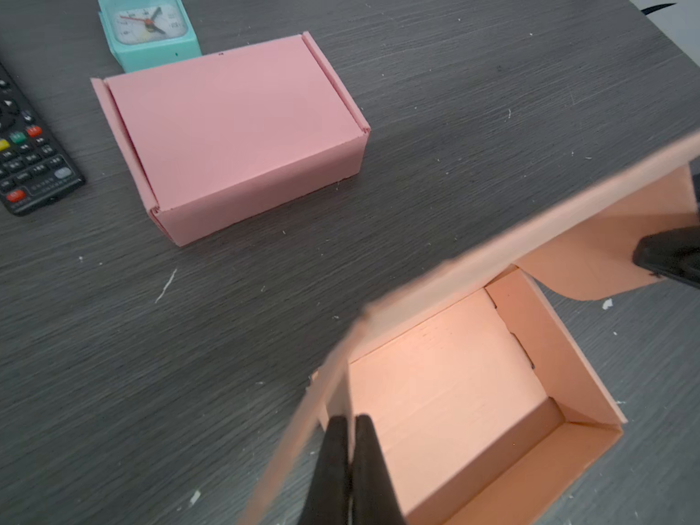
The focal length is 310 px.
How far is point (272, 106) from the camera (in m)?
0.214
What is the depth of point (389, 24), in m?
0.331
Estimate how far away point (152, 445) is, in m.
0.171
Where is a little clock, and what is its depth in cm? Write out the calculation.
Pixel: (149, 31)
Edge pixels: (106, 38), (188, 19)
Span in pixels = √((188 - 106)² + (38 - 19)²) = 84 px
Physical span ≈ 6.1 cm
Depth = focal length × physical span / span in pixels = 310 × 6.1 / 84 = 22.5 cm
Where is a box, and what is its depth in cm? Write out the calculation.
Pixel: (241, 128)
Edge pixels: (128, 166), (338, 79)
Span in pixels = √((338 - 128)² + (166 - 79)²) = 227 px
Physical span ≈ 15.3 cm
Depth = focal length × physical span / span in pixels = 310 × 15.3 / 227 = 20.9 cm
